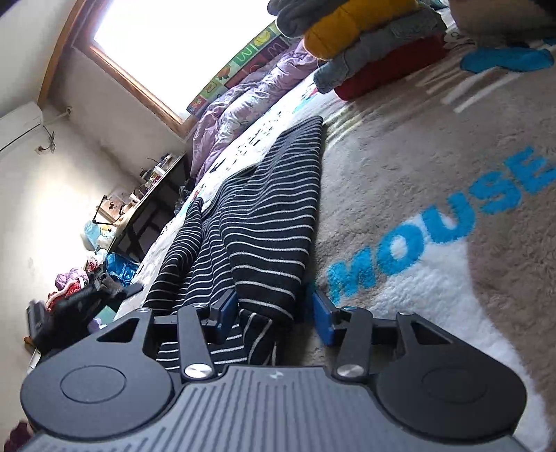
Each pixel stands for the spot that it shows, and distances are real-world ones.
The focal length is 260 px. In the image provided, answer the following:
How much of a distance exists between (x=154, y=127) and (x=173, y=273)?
207.1 centimetres

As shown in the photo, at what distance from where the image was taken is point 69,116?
1856mm

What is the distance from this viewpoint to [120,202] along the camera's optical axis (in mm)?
2015

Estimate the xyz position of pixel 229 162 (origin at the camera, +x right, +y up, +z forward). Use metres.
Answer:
(-0.159, 0.258, 0.896)

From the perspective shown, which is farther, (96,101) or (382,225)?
(96,101)

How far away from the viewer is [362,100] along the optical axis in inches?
12.49

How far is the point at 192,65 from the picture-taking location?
62.84 inches

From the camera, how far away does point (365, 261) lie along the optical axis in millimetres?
137

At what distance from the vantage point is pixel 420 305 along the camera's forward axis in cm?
9.4

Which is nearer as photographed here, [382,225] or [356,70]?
[382,225]

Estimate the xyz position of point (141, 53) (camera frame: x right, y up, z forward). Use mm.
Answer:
(-1075, 1475, 1522)

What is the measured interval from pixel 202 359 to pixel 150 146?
240.2cm

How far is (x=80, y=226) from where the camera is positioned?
1.683 m

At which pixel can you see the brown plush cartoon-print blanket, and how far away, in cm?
(400, 180), 15.5 cm

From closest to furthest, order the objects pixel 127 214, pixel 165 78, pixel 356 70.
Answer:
1. pixel 356 70
2. pixel 127 214
3. pixel 165 78

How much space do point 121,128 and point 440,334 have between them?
2.576 meters

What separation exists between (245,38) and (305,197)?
6.027 ft

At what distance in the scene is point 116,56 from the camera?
1526 mm
